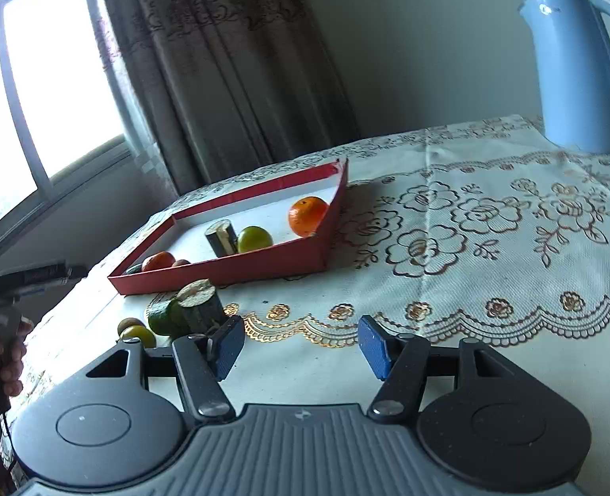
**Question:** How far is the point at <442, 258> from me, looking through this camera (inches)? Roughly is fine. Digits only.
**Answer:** 8

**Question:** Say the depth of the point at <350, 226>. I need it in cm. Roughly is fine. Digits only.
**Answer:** 30

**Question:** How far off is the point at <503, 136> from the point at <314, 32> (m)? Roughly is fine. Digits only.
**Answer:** 1.09

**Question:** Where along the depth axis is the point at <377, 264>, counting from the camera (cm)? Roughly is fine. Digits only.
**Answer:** 23

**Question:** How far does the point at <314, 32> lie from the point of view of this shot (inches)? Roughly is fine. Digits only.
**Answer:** 42

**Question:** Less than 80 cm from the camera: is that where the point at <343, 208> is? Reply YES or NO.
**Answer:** YES

